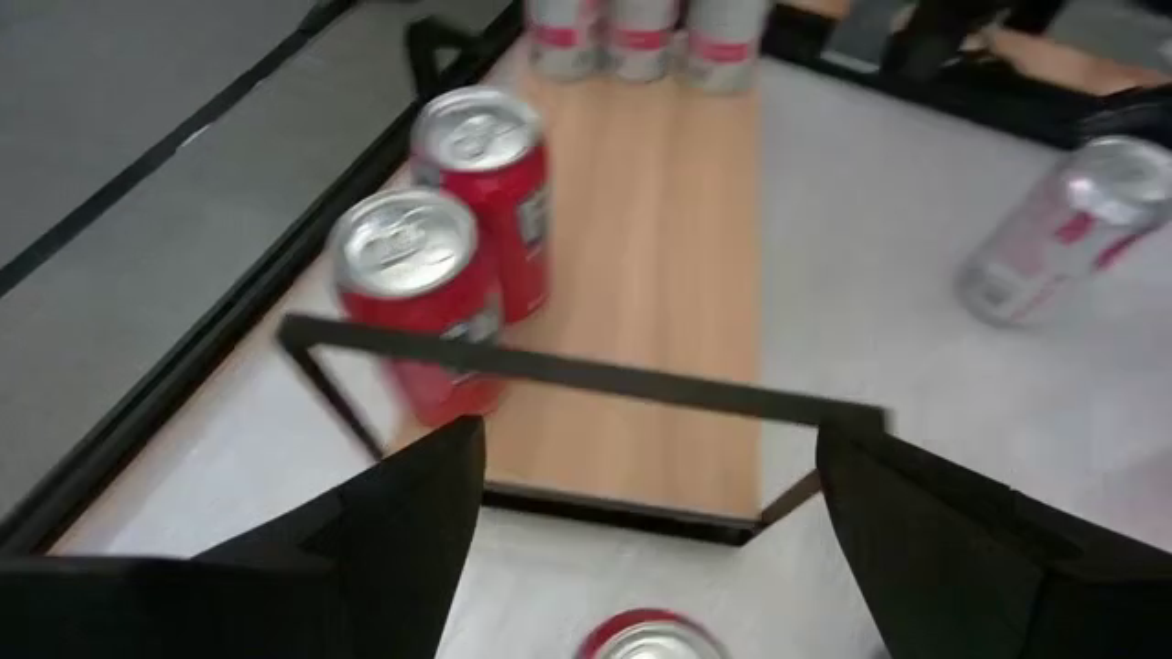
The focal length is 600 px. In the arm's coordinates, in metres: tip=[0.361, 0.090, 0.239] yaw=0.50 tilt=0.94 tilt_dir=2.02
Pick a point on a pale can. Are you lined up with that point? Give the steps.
Pale can: pixel (1066, 226)
Going straight down, the gripper lands at: (583, 626)
Offset right in the image ≈ 0.282 m
Offset up in the image ≈ 0.203 m
Image right, in the arm's axes = (cos(yaw), sin(yaw)) = (cos(0.50), sin(0.50)) = (0.878, 0.479)
Image up, in the arm's axes = (-sin(yaw), cos(yaw)) = (-0.479, 0.878)
Move = offset right × image right + offset up × image up = 0.282 × (0.878, 0.479) + 0.203 × (-0.479, 0.878) = (0.150, 0.313) m
Target = tip + move = (0.361, 0.090) + (0.150, 0.313) = (0.511, 0.403) m
Distance to move = √(0.150² + 0.313²) = 0.347 m
Lined up (within 0.02 m)? 0.347 ≥ 0.02, so no
